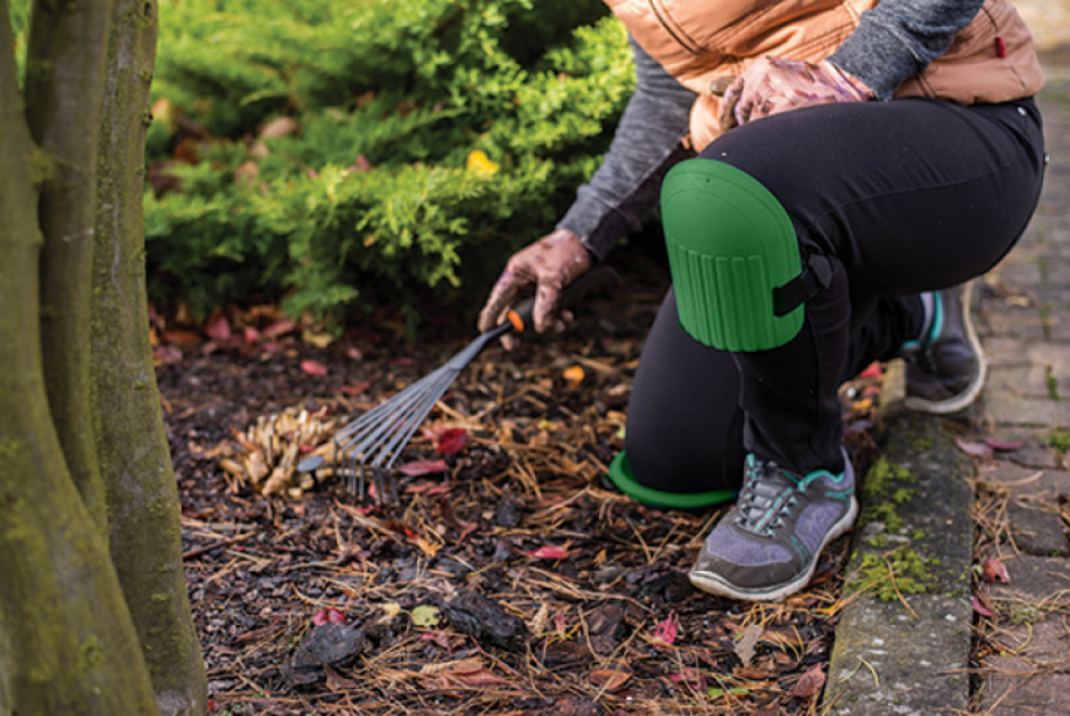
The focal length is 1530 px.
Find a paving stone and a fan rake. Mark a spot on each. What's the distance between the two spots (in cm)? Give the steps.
Paving stone: at (1015, 322), depth ≈ 250.5 cm
Fan rake: at (418, 400), depth ≈ 202.0 cm
Gap across the image ≈ 94.6 cm
Depth gap = 250.5 - 202.0 = 48.5 cm
Straight-line distance = sqrt(gap across the image^2 + depth gap^2) = sqrt(94.6^2 + 48.5^2) = 106.3 cm
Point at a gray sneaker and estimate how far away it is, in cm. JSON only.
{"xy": [775, 531], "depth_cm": 176.4}
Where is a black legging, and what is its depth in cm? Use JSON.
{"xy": [879, 257], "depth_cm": 170.2}
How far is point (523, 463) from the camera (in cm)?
203.4
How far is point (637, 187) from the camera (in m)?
1.957
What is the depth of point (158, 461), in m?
1.360
